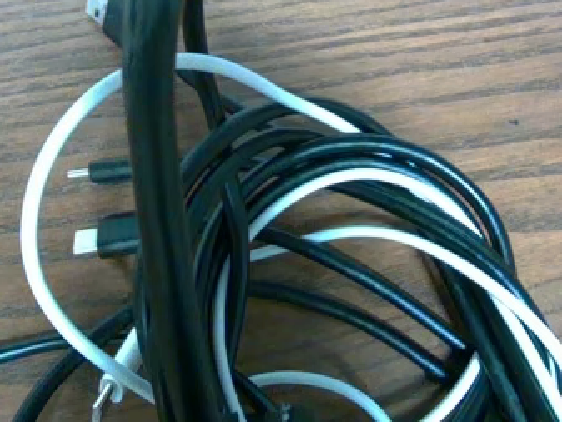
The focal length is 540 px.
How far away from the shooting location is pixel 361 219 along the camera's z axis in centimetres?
15.6

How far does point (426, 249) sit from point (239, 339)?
0.178 feet

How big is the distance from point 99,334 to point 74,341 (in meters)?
0.012

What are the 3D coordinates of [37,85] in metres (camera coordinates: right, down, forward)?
(-0.076, -0.039, 0.168)

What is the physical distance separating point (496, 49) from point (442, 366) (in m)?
0.108

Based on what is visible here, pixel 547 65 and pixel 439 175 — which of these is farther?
pixel 547 65

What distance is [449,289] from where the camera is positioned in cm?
14.7

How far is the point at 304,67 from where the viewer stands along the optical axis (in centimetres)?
17.8

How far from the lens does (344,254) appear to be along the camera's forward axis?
0.148 m

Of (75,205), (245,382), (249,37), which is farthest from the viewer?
(249,37)

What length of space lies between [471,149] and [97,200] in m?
0.114

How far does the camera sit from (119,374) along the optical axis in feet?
0.400

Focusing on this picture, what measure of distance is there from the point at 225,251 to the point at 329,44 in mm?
86

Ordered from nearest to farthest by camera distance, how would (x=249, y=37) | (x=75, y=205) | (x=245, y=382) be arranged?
(x=245, y=382) < (x=75, y=205) < (x=249, y=37)

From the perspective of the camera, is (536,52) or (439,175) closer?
(439,175)

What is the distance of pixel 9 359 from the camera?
0.134 metres

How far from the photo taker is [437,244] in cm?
14.8

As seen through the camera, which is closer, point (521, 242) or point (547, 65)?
point (521, 242)

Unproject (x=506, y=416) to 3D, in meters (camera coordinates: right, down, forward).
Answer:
(0.056, 0.052, 0.135)

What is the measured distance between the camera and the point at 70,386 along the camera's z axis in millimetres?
135

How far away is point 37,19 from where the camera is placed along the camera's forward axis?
6.99 inches

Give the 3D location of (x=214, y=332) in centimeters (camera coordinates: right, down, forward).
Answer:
(-1.6, 3.0, 13.0)

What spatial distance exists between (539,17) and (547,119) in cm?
4.0
